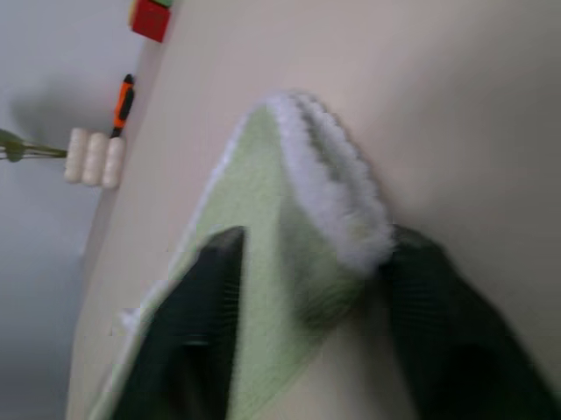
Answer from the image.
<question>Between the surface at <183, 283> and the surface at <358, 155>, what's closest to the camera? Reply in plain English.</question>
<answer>the surface at <183, 283></answer>
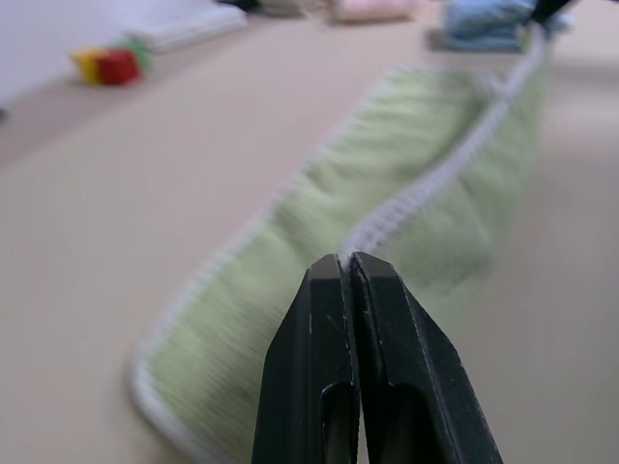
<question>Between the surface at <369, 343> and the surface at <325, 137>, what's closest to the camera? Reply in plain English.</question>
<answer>the surface at <369, 343></answer>
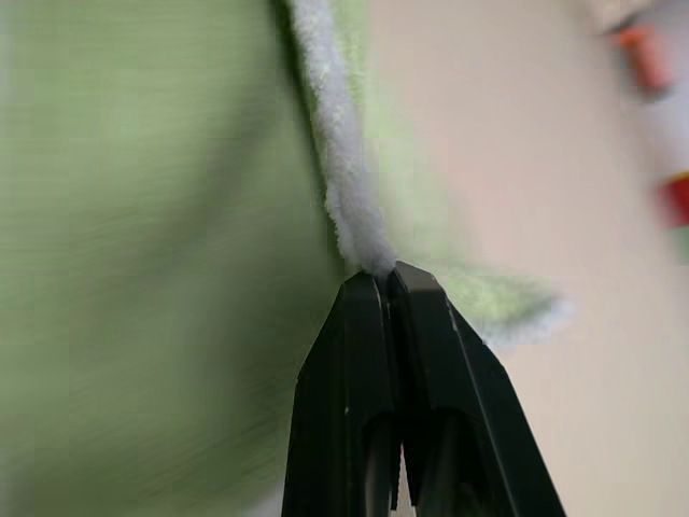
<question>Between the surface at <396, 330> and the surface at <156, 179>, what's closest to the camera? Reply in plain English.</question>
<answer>the surface at <396, 330></answer>
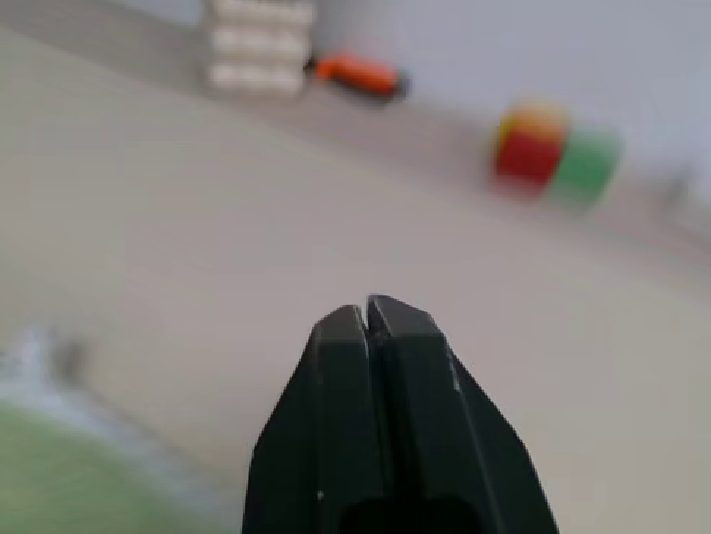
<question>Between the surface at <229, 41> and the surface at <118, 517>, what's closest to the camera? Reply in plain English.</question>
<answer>the surface at <118, 517></answer>
